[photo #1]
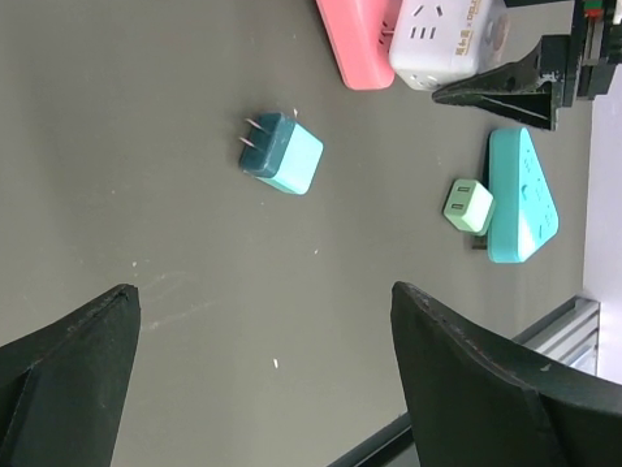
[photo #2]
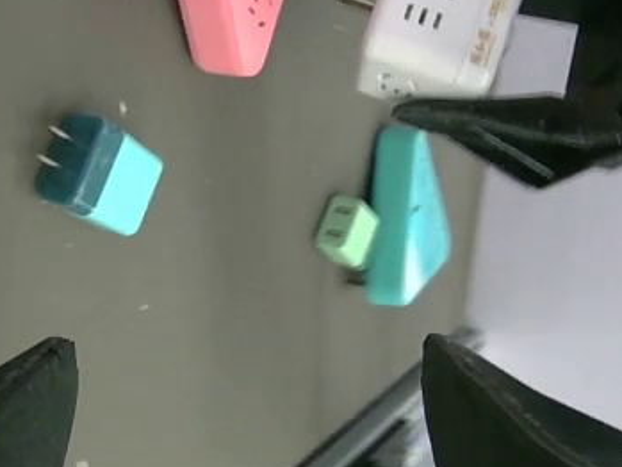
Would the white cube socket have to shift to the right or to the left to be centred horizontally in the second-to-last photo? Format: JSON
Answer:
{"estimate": "left"}
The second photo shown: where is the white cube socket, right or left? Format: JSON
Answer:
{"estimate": "right"}
